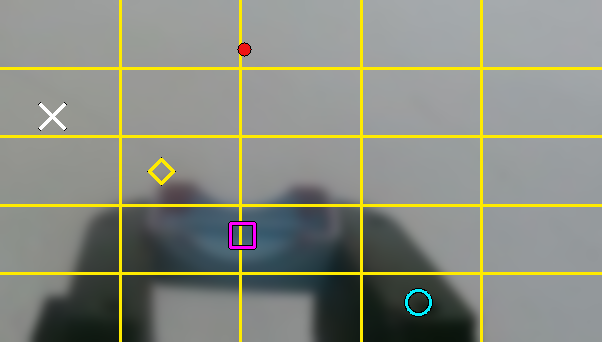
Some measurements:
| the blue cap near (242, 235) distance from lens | 0.08m. |
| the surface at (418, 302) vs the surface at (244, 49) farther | The surface at (244, 49). |
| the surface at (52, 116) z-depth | 0.20m. |
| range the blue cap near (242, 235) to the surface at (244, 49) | 0.17m. |
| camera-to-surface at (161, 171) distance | 0.19m. |
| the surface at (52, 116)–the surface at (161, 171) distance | 0.04m. |
